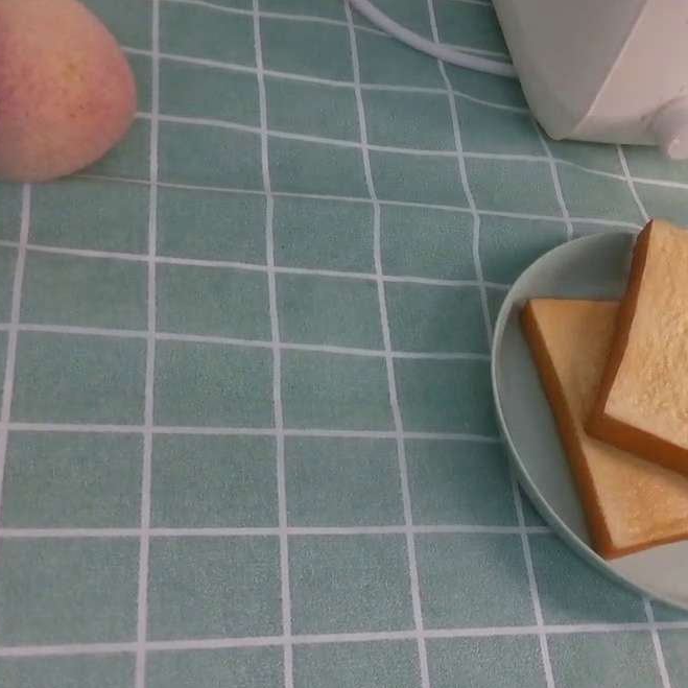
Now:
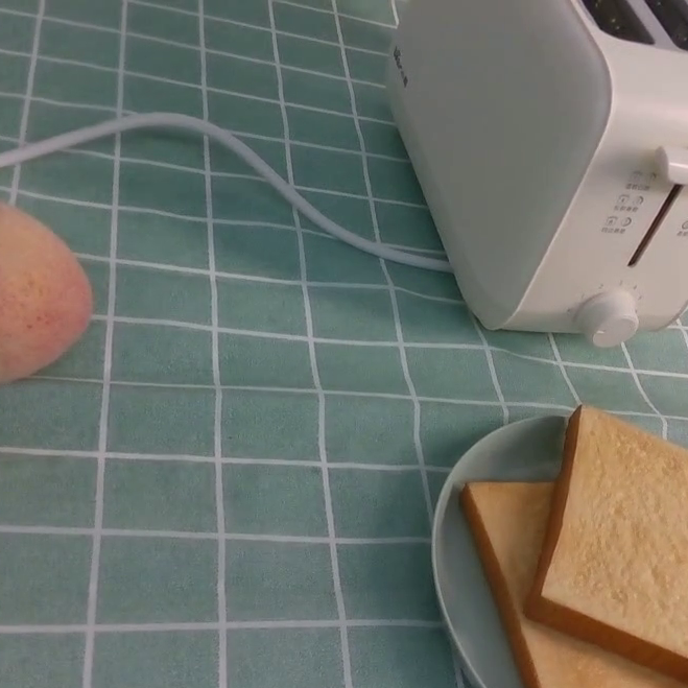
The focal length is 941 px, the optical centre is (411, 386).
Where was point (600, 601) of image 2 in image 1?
[666, 419]
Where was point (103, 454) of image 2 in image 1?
[153, 258]
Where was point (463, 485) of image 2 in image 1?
[524, 302]
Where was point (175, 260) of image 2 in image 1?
[221, 56]
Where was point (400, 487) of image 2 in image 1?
[458, 302]
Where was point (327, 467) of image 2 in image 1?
[383, 280]
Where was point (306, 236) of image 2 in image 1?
[359, 33]
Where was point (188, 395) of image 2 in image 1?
[238, 200]
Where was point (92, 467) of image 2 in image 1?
[142, 270]
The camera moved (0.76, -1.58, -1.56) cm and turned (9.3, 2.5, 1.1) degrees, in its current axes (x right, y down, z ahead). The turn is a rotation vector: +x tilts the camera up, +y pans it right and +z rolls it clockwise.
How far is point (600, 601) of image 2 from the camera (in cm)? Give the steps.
Match in image 1: (666, 419)
Lens distortion: small
Without the rotation = (666, 419) rotated by (-9.3, -2.5, -1.1) degrees = (629, 568)
Shift in y = 568 - 601 = -33 px
Pixels from centre = 568 - 386 = 182 px
Depth = (focal length × move down - pixels from centre × move ahead) / shift = (941 × (-1.58) - 182 × (-1.56)) / (-33) = (-1486.78 - (-283.92)) / (-33) = -1202.86 / (-33) = 36.5 cm
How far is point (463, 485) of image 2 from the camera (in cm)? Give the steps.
Match in image 1: (524, 302)
Lens distortion: small
Without the rotation = (524, 302) rotated by (-9.3, -2.5, -1.1) degrees = (482, 453)
Shift in y = 453 - 485 = -32 px
Pixels from centre = 453 - 386 = 67 px
Depth = (focal length × move down - pixels from centre × move ahead) / shift = (941 × (-1.58) - 67 × (-1.56)) / (-32) = (-1486.78 - (-104.52)) / (-32) = -1382.26 / (-32) = 43.2 cm
